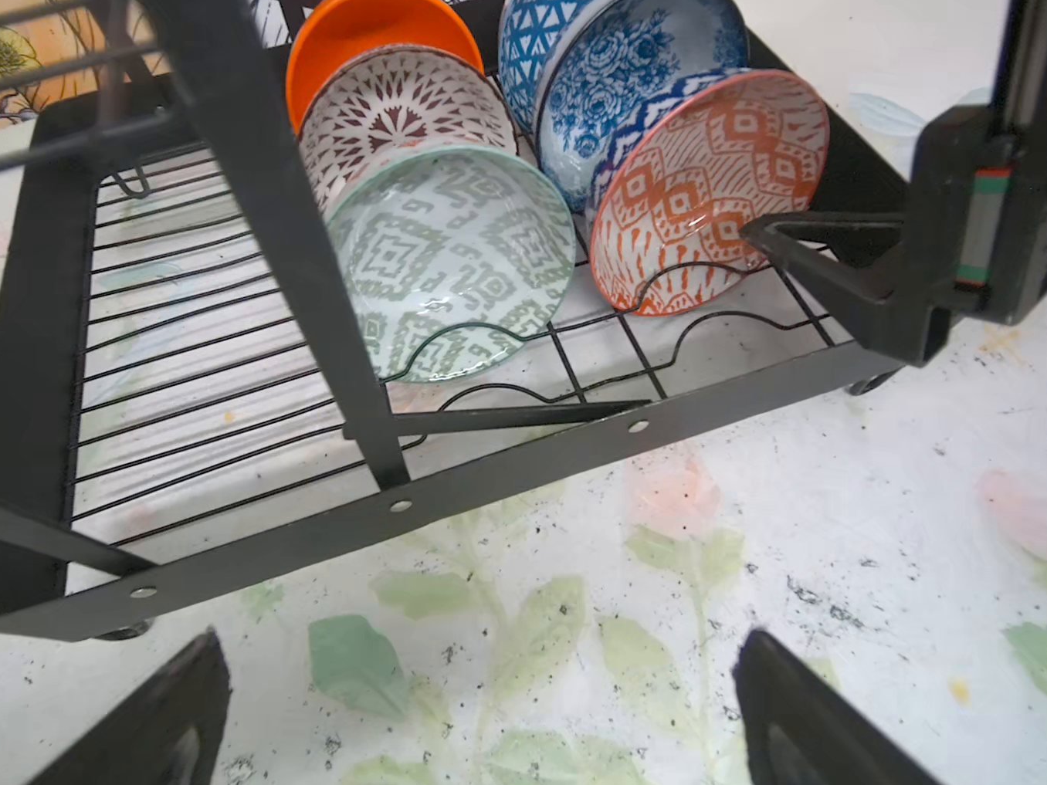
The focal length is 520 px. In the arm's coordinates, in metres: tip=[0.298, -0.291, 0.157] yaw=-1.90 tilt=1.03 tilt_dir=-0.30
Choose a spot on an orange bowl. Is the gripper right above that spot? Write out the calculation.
Orange bowl: pixel (381, 11)
Spot straight below the gripper: (495, 699)
Offset right in the picture ~ -0.057 m
Offset up in the picture ~ 0.308 m
Picture right, in the arm's axes = (cos(yaw), sin(yaw)) = (cos(-1.90), sin(-1.90)) = (-0.323, -0.946)
Picture up, in the arm's axes = (-sin(yaw), cos(yaw)) = (0.946, -0.323)
Move = offset right * picture right + offset up * picture up = -0.057 * (-0.323, -0.946) + 0.308 * (0.946, -0.323) = (0.310, -0.046) m
Target = tip + move = (0.298, -0.291) + (0.310, -0.046) = (0.608, -0.337) m
Length of the move = sqrt(0.310**2 + (-0.046)**2) = 0.313 m
Lined up (within 0.02 m)? 0.313 >= 0.02, so no
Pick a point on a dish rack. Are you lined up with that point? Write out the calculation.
Dish rack: pixel (196, 449)
Spot straight below the gripper: (495, 699)
Offset right in the picture ~ -0.155 m
Offset up in the picture ~ 0.107 m
Picture right, in the arm's axes = (cos(yaw), sin(yaw)) = (cos(-1.90), sin(-1.90)) = (-0.323, -0.946)
Picture up, in the arm's axes = (-sin(yaw), cos(yaw)) = (0.946, -0.323)
Move = offset right * picture right + offset up * picture up = -0.155 * (-0.323, -0.946) + 0.107 * (0.946, -0.323) = (0.151, 0.112) m
Target = tip + move = (0.298, -0.291) + (0.151, 0.112) = (0.449, -0.179) m
Length of the move = sqrt(0.151**2 + 0.112**2) = 0.188 m
Lined up (within 0.02 m)? 0.188 >= 0.02, so no
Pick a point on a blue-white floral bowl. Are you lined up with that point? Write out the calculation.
Blue-white floral bowl: pixel (665, 34)
Spot straight below the gripper: (495, 699)
Offset right in the picture ~ 0.100 m
Offset up in the picture ~ 0.291 m
Picture right, in the arm's axes = (cos(yaw), sin(yaw)) = (cos(-1.90), sin(-1.90)) = (-0.323, -0.946)
Picture up, in the arm's axes = (-sin(yaw), cos(yaw)) = (0.946, -0.323)
Move = offset right * picture right + offset up * picture up = 0.100 * (-0.323, -0.946) + 0.291 * (0.946, -0.323) = (0.243, -0.189) m
Target = tip + move = (0.298, -0.291) + (0.243, -0.189) = (0.541, -0.480) m
Length of the move = sqrt(0.243**2 + (-0.189)**2) = 0.308 m
Lined up (within 0.02 m)? 0.308 >= 0.02, so no
